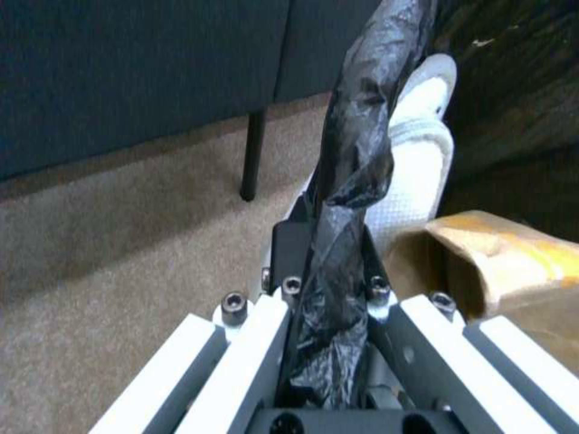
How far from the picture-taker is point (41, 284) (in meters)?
0.39

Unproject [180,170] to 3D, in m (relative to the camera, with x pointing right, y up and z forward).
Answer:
(-0.185, 0.058, 0.508)

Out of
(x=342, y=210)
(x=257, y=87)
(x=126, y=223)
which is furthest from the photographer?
(x=126, y=223)

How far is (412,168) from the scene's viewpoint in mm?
139

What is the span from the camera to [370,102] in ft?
0.33

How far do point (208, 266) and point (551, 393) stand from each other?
431 mm

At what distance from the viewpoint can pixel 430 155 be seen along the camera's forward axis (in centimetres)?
14.1

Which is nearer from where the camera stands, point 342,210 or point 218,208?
point 342,210

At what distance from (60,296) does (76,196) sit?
4.70 inches

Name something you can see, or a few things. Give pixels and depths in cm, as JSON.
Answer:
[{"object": "paper bag", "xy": [513, 260], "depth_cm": 12.5}]

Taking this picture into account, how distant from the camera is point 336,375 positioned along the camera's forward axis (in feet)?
0.27

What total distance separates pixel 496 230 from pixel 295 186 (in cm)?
42.5

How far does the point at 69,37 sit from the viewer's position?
0.22 metres

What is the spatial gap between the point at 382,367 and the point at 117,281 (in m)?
0.42

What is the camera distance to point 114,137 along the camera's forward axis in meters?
0.28

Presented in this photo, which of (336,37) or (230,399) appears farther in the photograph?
(336,37)

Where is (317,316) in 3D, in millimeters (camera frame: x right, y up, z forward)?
(8, -22, 86)

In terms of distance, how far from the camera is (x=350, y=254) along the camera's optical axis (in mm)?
96
